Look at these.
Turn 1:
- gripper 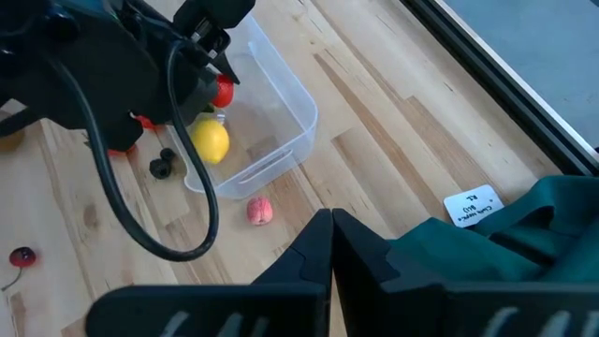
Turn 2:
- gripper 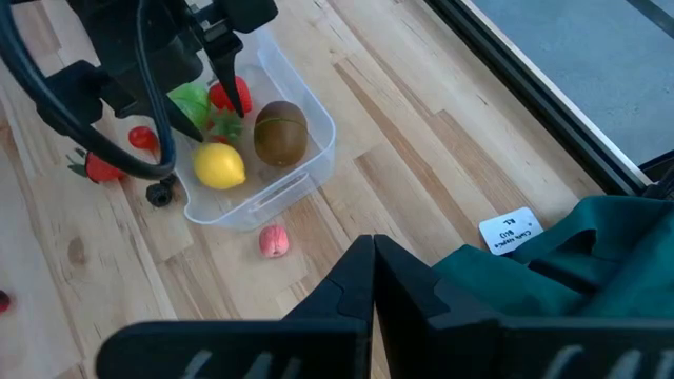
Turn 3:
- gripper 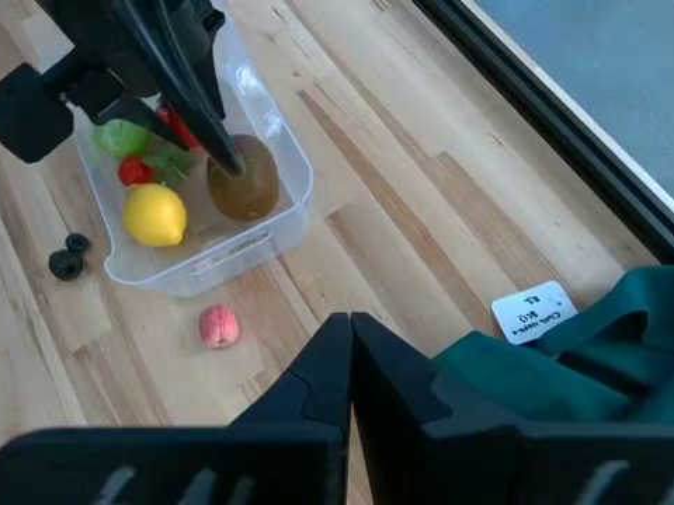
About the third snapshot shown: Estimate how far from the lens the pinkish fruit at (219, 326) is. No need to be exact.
33 centimetres
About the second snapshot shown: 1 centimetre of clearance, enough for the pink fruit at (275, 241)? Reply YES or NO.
NO
